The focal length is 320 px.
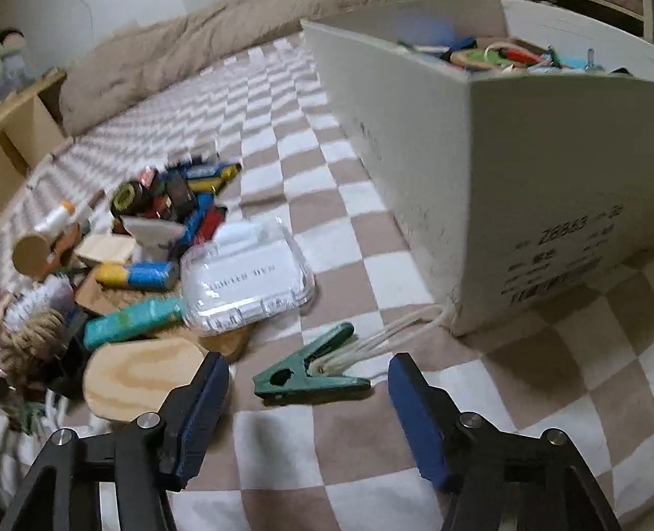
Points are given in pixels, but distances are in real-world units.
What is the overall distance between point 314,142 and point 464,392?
0.822 feet

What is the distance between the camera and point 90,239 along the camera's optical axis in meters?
0.269

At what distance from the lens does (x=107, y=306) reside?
0.618ft

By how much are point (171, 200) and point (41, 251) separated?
259mm

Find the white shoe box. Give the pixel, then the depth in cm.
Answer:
(537, 171), 7.1 cm

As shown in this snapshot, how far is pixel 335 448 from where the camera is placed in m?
0.111

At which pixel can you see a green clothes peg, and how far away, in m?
[307, 376], 0.128 m

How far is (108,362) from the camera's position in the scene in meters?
0.137

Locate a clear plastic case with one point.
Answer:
(251,279)

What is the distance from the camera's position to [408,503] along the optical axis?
3.58 inches

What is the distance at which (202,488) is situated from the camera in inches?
4.30

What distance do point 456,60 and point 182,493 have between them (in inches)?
14.70

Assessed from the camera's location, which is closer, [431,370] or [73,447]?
[73,447]

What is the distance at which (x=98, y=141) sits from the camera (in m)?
0.671

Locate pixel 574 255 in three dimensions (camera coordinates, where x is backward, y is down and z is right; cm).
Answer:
(-10.6, -0.6, 10.7)

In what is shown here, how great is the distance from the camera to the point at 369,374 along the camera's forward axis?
12.9cm

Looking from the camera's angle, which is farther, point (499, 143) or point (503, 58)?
point (503, 58)

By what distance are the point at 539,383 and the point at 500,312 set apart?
0.123 ft

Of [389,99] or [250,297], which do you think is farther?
[250,297]

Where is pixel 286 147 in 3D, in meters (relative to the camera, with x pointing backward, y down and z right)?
(-0.295, -0.116, -0.039)

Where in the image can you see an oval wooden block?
[143, 376]
